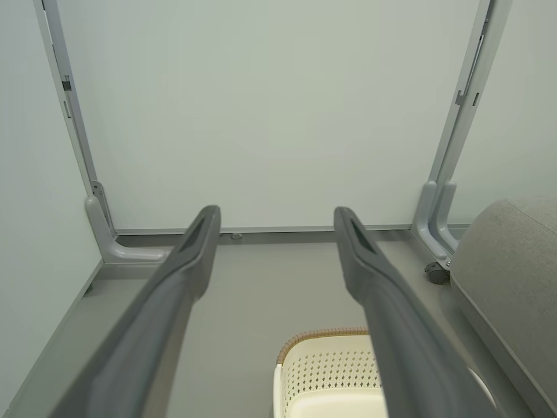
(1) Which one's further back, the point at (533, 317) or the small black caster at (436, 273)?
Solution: small black caster at (436, 273)
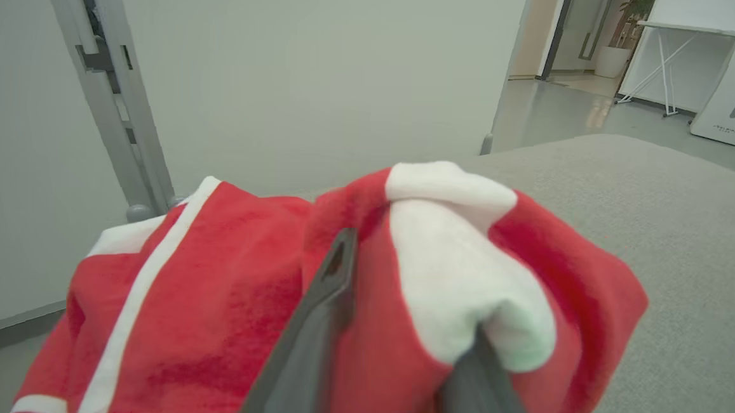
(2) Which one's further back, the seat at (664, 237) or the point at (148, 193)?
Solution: point at (148, 193)
